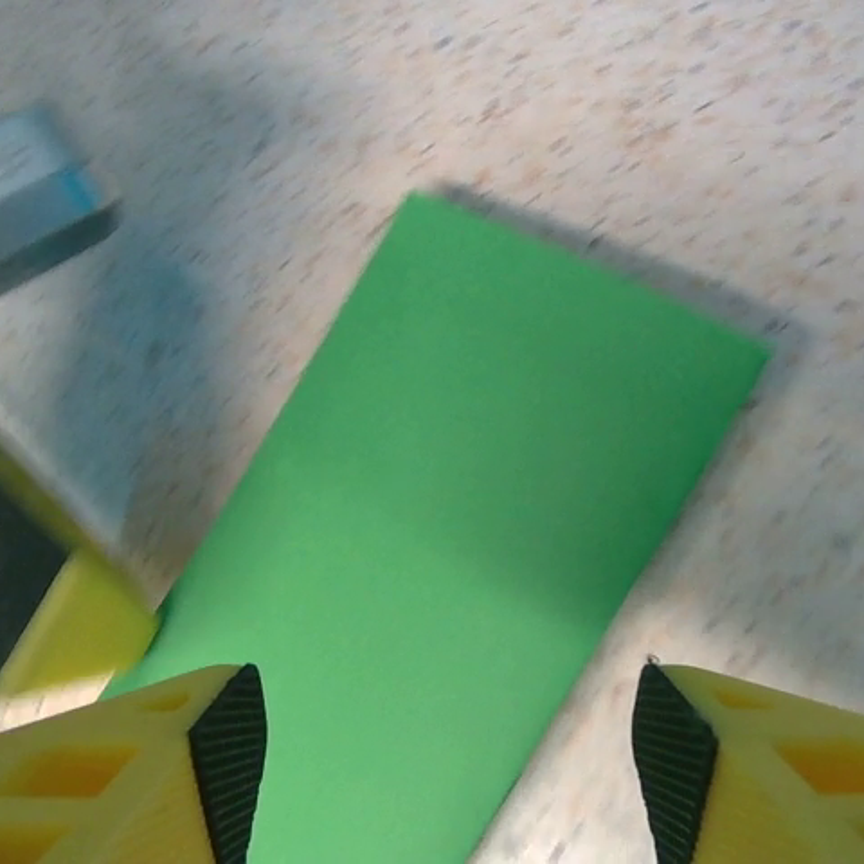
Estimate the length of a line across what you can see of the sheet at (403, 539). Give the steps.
True size ≈ 9.9 cm
Endpoints: (258, 451), (590, 654)
Size in pixels = sqrt((590 - 258)^2 + (654 - 451)^2) = 389 px
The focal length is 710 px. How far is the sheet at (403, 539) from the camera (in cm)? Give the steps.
Distance from the camera = focal length * true size / size in pixels = 710 * 9.9 / 389 = 18.1 cm
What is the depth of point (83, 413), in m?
0.229
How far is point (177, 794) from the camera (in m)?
0.067
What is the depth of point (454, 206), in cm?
18.5
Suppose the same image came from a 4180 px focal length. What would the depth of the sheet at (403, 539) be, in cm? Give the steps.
Distance from the camera = focal length * true size / size in pixels = 4180 * 9.9 / 389 = 106.4 cm
